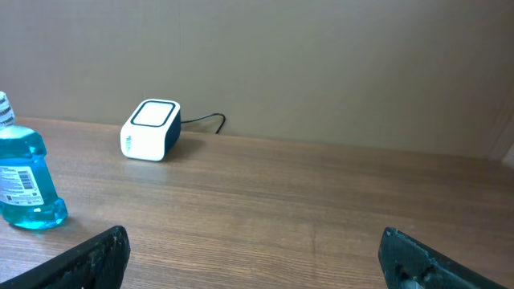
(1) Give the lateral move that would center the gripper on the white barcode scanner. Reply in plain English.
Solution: 7.9 inches to the left.
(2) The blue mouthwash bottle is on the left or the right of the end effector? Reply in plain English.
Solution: That's left.
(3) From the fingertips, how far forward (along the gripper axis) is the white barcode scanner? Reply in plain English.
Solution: 15.2 inches or so.
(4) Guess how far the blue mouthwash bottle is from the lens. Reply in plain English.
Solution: Estimated at 12.6 inches.
